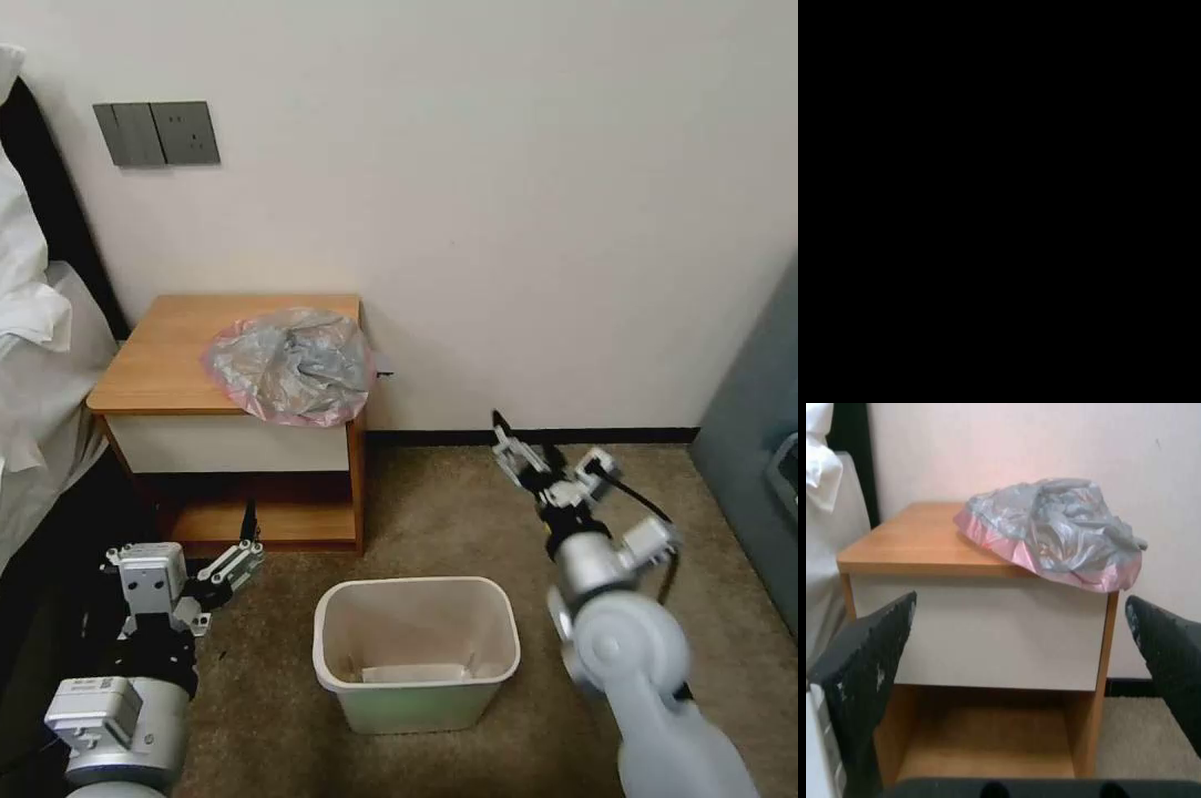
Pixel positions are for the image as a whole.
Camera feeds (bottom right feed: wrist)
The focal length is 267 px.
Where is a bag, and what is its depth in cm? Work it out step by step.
Pixel: (1055, 532)
Edges: (989, 492), (1141, 564)
Apparent size = √((1141 − 989)² + (564 − 492)²) = 168 px
Actual size ≈ 21.8 cm
Depth = focal length × actual size ÷ apparent size = 267 × 21.8 ÷ 168 = 34.6 cm
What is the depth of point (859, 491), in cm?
58.0
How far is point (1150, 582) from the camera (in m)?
0.685
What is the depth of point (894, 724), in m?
0.527
